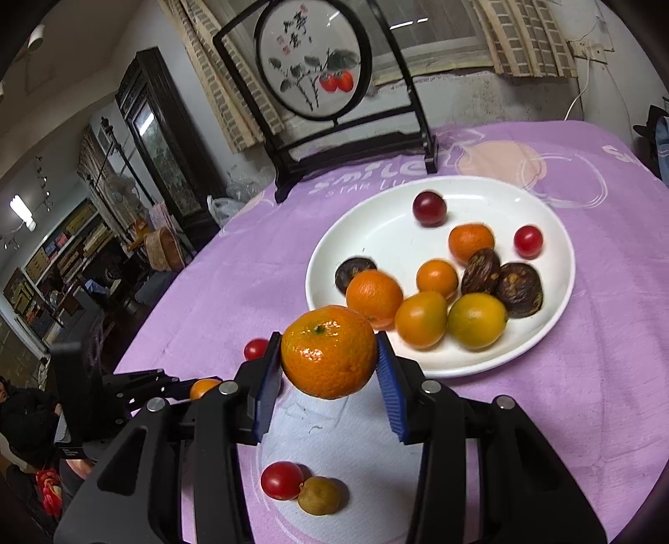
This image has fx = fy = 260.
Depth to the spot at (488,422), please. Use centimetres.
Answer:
Around 6.1 centimetres.
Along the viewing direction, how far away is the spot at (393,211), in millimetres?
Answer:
Around 303 millimetres.
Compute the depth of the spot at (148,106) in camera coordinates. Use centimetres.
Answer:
Around 103.5 centimetres.
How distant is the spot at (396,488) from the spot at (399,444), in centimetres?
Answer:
Around 3.2 centimetres.
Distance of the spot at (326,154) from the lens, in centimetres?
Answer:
Around 51.3 centimetres.
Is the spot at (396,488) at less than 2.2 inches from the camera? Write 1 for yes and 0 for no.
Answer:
0
